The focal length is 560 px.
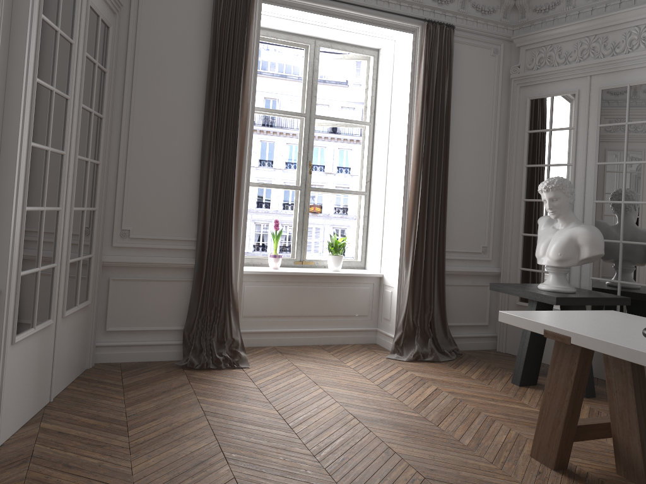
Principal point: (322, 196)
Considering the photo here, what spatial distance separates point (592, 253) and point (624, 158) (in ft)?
3.27

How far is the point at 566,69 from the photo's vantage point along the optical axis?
514 centimetres

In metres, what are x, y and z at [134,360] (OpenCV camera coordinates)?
(-1.46, 1.27, 4.33)

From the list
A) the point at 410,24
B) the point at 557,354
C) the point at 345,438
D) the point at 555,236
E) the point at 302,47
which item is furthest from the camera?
the point at 302,47

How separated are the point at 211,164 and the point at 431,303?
7.70ft

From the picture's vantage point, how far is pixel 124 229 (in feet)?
14.2

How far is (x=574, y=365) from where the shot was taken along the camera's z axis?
2.80m

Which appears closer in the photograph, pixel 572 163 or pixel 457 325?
pixel 572 163

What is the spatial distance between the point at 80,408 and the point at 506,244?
402 cm

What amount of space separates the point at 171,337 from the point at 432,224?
249 centimetres

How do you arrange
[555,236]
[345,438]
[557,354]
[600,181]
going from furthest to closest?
[600,181] > [555,236] > [345,438] > [557,354]

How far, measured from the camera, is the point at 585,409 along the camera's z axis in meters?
3.89

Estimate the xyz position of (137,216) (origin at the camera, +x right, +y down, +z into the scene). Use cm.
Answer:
(-145, 15, 437)

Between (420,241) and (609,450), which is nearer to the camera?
(609,450)

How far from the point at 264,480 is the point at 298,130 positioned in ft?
21.1

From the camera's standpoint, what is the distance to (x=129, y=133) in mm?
4341

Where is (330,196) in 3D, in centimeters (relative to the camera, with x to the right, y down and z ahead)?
(12, -1, 867)

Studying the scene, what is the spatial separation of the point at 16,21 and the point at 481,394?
12.3ft

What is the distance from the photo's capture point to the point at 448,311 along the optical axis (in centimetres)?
542

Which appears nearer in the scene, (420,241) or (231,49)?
(231,49)

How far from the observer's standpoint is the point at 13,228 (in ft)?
8.82

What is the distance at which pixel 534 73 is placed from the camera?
5.39 m

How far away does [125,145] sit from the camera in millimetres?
4342
